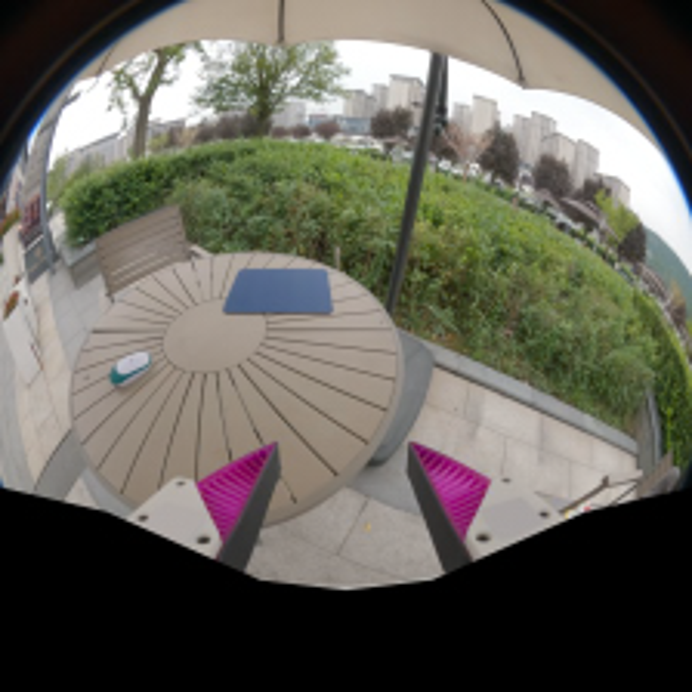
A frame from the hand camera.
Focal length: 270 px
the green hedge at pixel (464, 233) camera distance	1.43 m.
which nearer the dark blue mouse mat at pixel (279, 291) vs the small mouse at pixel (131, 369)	The small mouse.
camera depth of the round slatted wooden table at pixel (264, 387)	0.43 m.
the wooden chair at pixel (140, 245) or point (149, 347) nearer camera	Point (149, 347).
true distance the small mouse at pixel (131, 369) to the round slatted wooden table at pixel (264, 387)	0.27 m.
